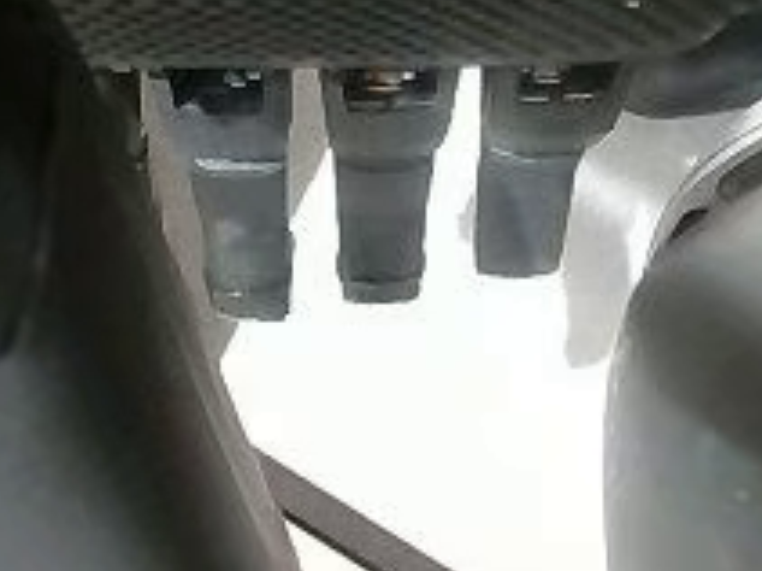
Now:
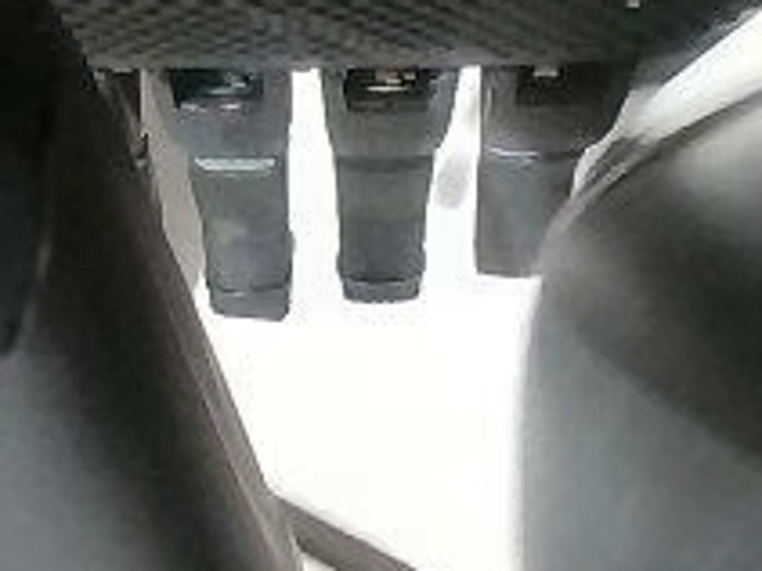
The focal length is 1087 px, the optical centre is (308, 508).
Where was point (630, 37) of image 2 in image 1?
on the gripper
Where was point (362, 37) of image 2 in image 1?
on the gripper
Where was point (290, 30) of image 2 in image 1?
on the gripper
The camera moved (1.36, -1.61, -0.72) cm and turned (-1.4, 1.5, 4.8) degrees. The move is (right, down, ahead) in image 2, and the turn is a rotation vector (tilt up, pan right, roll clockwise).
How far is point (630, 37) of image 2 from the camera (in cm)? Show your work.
Same point in image 1: it moves with the camera, so can't triangulate
Estimated depth ≈ 7.7 cm
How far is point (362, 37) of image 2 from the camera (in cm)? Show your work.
Same point in image 1: it moves with the camera, so can't triangulate
Estimated depth ≈ 8.0 cm
